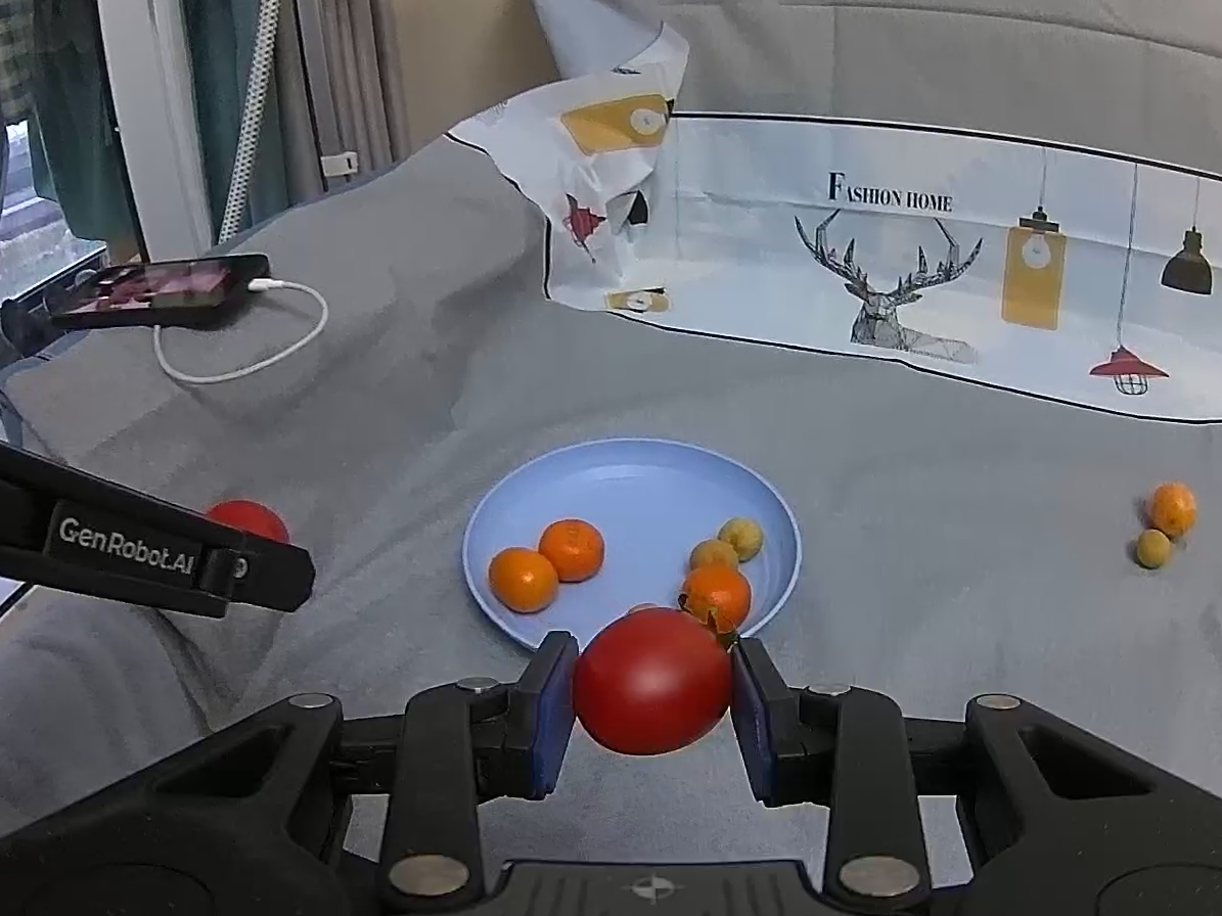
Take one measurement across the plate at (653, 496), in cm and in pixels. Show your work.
Real size ~ 19.9 cm
Edges: (462, 551), (797, 529)
Apparent size = sqrt((797 - 462)**2 + (551 - 529)**2) = 336 px
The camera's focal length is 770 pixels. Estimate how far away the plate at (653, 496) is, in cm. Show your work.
Distance = focal length * real size / apparent size = 770 * 19.9 / 336 = 45.6 cm
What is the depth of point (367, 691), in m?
0.38
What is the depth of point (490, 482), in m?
0.51
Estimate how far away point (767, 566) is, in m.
0.44
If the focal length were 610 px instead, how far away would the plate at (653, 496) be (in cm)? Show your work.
Distance = focal length * real size / apparent size = 610 * 19.9 / 336 = 36.1 cm
